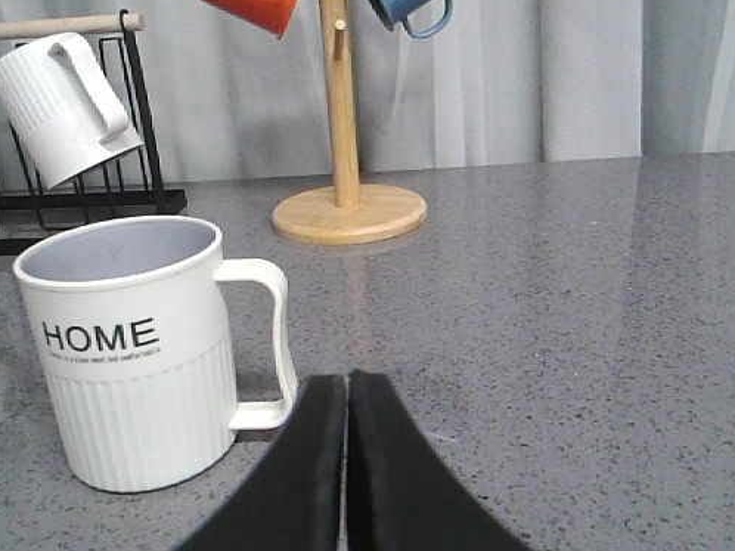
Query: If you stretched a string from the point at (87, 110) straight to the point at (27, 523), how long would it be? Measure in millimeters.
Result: About 344 mm
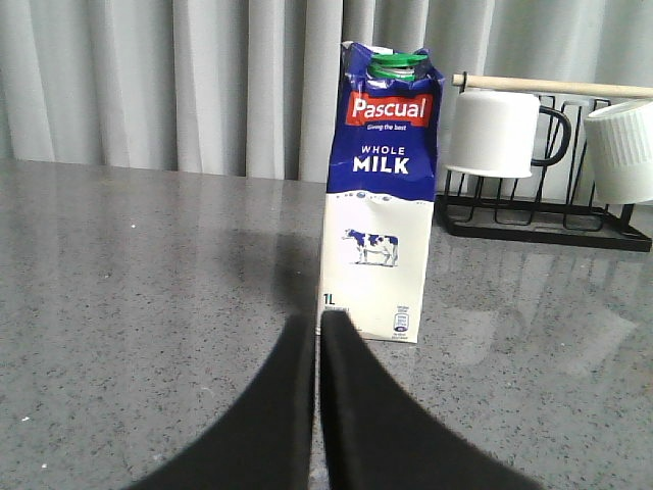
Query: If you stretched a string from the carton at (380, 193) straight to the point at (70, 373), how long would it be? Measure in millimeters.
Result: About 219 mm
